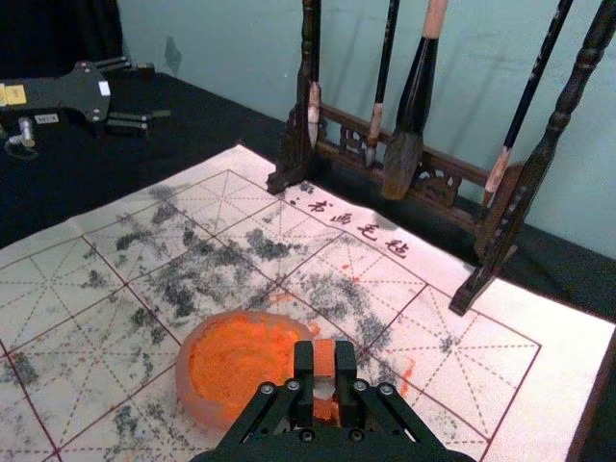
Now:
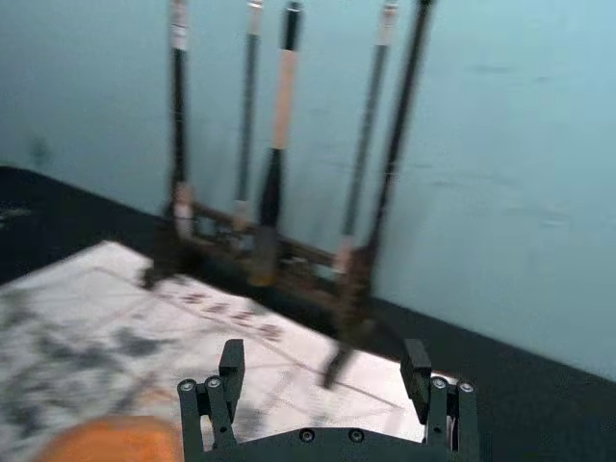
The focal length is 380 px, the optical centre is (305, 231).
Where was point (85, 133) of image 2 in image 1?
[212, 31]
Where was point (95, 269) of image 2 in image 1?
[227, 171]
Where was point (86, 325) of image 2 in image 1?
[223, 224]
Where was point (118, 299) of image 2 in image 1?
[249, 202]
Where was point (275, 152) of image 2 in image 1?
[430, 42]
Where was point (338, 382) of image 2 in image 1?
[471, 309]
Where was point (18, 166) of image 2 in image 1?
[155, 69]
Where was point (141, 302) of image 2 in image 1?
[270, 206]
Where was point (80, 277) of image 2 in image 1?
[214, 178]
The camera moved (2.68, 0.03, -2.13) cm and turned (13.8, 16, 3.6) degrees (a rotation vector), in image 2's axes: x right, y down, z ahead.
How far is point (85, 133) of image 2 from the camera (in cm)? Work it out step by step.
Same point in image 1: (212, 31)
Lens distortion: small
Without the rotation = (212, 31) rotated by (-13.8, -16, -3.6) degrees = (93, 131)
Parallax in x = 93 − 85 = 8 px, too small to triangulate
Depth ≈ 67.1 cm
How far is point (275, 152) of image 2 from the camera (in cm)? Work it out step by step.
Same point in image 1: (430, 42)
Lens distortion: small
Without the rotation = (430, 42) rotated by (-13.8, -16, -3.6) degrees = (306, 148)
Parallax in x = 306 − 275 = 31 px
Pixels from centre = 306 − 305 = 1 px
Depth = (focal length × move right − pixels from centre × move ahead) ÷ parallax = (380 × 2.68 − 1 × (-2.13)) ÷ 31 = (1018.4 − (-2.13)) ÷ 31 = 1020.53 ÷ 31 = 32.9 cm
